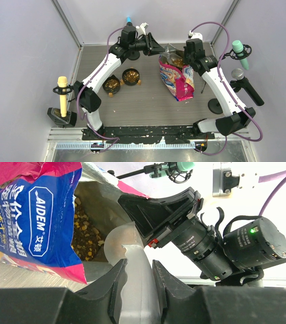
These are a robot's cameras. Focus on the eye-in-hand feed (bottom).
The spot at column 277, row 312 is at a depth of 31 millimetres.
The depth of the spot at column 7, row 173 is 225 millimetres.
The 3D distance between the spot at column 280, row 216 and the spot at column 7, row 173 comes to 794 millimetres.
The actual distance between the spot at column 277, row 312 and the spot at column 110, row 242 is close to 181 millimetres.
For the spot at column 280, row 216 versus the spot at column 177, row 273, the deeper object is the spot at column 177, row 273.
